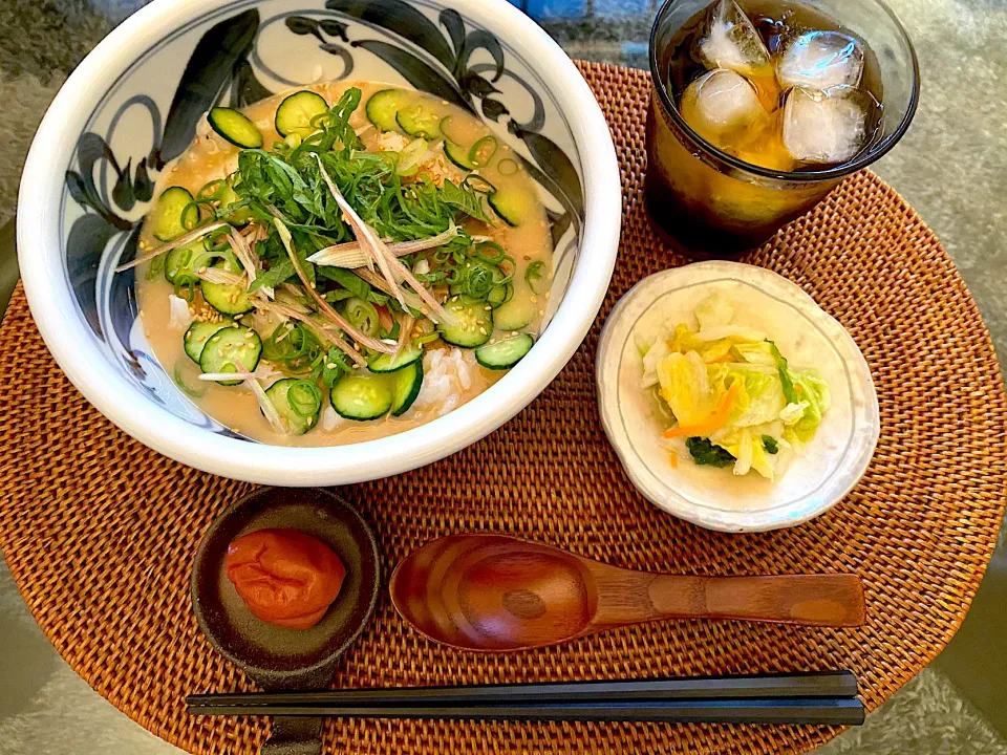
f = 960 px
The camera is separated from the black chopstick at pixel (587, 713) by 28 centimetres.
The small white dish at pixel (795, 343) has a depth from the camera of 32 centimetres.
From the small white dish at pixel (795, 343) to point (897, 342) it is 4 centimetres.
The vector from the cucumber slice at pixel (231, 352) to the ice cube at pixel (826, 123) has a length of 20 centimetres.
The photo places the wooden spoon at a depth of 29 centimetres.
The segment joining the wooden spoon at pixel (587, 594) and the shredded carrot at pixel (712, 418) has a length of 7 centimetres.
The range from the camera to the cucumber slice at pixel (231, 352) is 30 centimetres.
